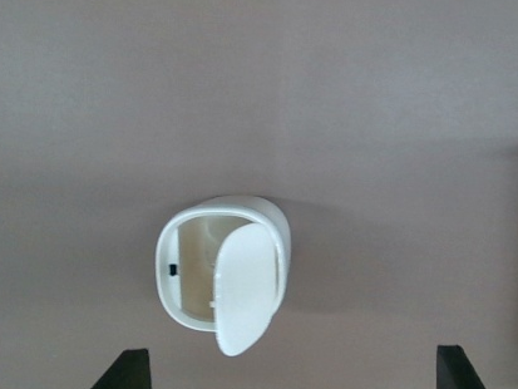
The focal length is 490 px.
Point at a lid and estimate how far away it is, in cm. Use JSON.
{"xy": [246, 270], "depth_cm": 47.8}
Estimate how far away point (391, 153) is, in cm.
61.5
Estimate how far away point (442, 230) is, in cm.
62.3
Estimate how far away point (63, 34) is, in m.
0.606
